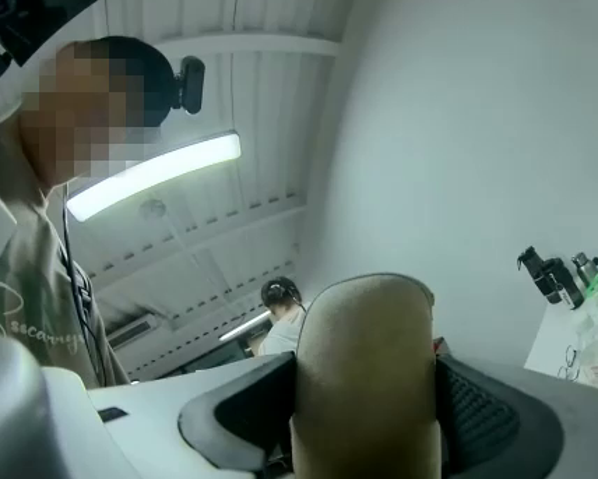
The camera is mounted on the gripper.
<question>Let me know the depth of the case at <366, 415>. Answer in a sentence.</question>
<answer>The camera is 0.074 metres from the case at <366, 415>.</answer>
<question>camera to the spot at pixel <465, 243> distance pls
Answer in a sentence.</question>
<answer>That's 0.868 metres.</answer>
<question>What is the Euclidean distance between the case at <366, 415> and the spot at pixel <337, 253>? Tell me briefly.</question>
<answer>Roughly 2.245 metres.</answer>
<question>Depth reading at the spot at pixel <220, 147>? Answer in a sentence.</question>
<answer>It's about 1.327 metres away.</answer>
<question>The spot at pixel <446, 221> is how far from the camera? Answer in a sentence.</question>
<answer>It's 0.944 metres away.</answer>
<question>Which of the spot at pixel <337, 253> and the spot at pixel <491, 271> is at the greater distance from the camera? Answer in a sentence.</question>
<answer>The more distant is the spot at pixel <337, 253>.</answer>
